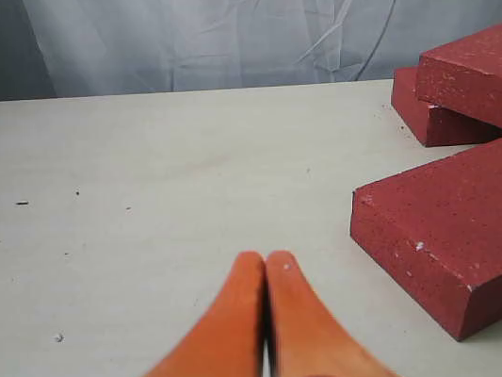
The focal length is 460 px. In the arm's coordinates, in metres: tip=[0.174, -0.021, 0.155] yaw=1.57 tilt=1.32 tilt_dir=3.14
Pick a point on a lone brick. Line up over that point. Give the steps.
Lone brick: pixel (468, 233)
Going straight down, the gripper lands: below the image
Gap right in the image: about 0.141 m
Gap up in the image: about 0.155 m
Image right, in the arm's axes = (cos(yaw), sin(yaw)) = (cos(1.57), sin(1.57)) = (0.001, 1.000)
Image up, in the arm's axes = (-sin(yaw), cos(yaw)) = (-1.000, 0.001)
Move = gap right * image right + gap up * image up = 0.141 * (0.001, 1.000) + 0.155 * (-1.000, 0.001) = (-0.155, 0.141) m
Goal = tip + move = (0.174, -0.021) + (-0.155, 0.141) = (0.019, 0.120) m
Length of the move = sqrt((-0.155)^2 + 0.141^2) = 0.210 m
Lined up before moving (within 0.02 m)? 0.210 >= 0.02, so no
